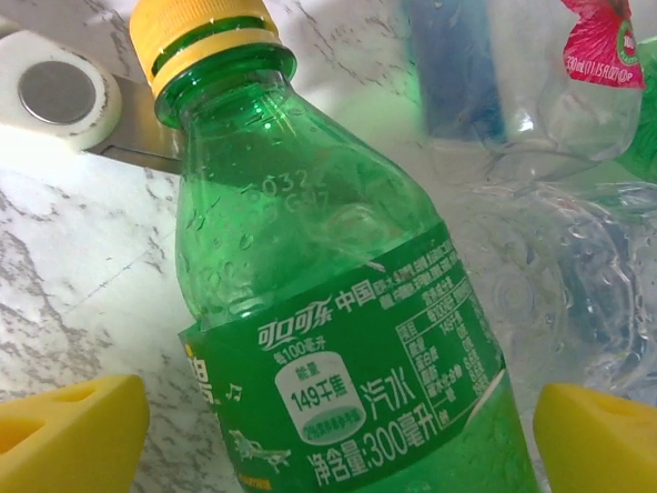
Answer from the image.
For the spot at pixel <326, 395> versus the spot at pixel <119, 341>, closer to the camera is the spot at pixel <326, 395>.
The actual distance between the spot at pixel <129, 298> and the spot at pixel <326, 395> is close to 6.2 centimetres.
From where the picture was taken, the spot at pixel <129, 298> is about 10.6 centimetres away.
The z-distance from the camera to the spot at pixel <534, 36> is 11.8 centimetres.
